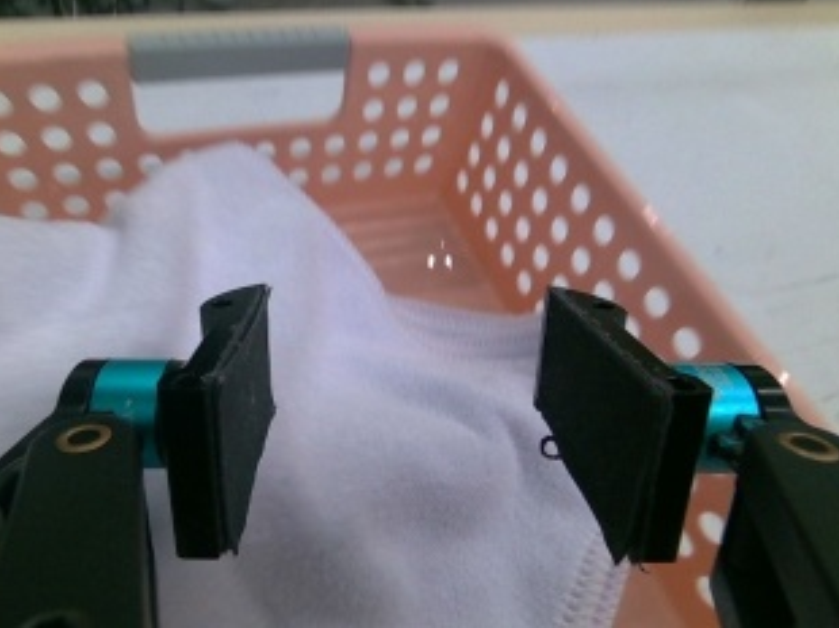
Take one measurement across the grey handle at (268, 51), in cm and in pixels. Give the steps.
Real size ≈ 7.7 cm
Opposite edges: (131, 60), (347, 47)
Size in the image = √((347 - 131)² + (60 - 47)²) = 216 px
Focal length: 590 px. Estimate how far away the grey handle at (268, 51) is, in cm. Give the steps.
Distance = focal length × real size / size in the image = 590 × 7.7 / 216 = 21.0 cm
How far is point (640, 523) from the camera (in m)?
0.074
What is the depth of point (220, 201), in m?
0.216
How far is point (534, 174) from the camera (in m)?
0.222
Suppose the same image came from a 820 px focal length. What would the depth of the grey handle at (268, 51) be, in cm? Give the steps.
Distance = focal length × real size / size in the image = 820 × 7.7 / 216 = 29.2 cm
